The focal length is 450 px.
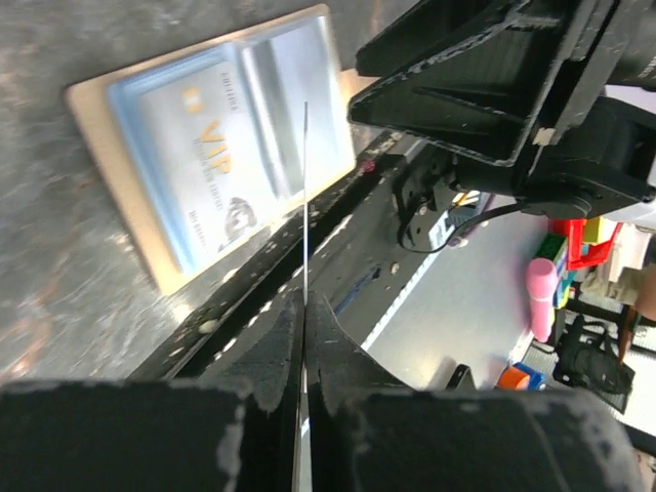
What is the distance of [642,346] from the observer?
3861mm

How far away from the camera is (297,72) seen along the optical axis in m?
0.246

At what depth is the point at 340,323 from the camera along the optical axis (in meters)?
0.346

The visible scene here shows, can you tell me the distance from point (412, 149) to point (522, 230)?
0.339 m

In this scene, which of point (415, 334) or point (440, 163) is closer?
point (440, 163)

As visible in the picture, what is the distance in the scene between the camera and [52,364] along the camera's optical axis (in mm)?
189

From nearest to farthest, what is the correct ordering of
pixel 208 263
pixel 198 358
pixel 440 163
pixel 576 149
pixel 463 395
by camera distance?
pixel 463 395, pixel 208 263, pixel 198 358, pixel 576 149, pixel 440 163

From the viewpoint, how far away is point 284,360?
0.088 m

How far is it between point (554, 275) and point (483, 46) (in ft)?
1.890

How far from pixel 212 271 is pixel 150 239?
0.047 metres

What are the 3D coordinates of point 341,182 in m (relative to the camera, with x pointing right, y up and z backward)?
(0.010, 0.046, -0.324)

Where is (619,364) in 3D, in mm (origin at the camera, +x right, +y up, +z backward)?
(2260, -920, -3497)

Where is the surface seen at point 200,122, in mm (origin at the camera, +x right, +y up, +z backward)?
(-60, 58, -205)

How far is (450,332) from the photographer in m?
0.527

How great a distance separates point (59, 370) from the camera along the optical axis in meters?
0.192

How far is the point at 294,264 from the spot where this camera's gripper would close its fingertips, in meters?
0.149

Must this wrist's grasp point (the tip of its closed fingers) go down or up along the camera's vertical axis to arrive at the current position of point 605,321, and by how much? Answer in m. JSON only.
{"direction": "down", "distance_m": 0.569}

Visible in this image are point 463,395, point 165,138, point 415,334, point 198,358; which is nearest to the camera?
point 463,395

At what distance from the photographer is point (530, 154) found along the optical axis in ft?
1.140

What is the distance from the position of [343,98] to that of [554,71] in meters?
0.138

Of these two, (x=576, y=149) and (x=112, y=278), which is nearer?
(x=112, y=278)

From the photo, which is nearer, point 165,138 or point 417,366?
point 165,138

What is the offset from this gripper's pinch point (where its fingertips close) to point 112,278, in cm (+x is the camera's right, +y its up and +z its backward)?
(-9.2, 0.4, -5.1)

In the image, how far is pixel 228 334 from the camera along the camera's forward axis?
0.267 metres

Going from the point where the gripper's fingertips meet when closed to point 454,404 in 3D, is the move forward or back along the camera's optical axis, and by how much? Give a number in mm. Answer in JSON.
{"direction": "back", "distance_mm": 116}

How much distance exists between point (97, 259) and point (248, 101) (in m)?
0.105

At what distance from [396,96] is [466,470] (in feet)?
0.636
